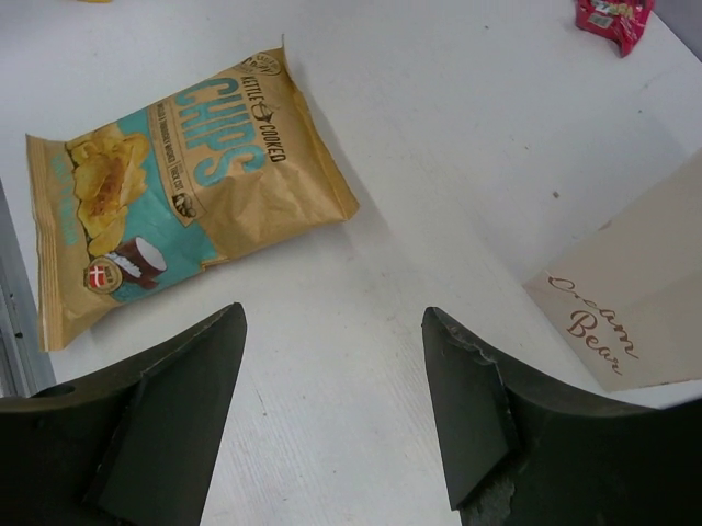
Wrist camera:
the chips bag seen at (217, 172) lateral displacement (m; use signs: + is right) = -0.094
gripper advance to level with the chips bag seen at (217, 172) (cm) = 17.3
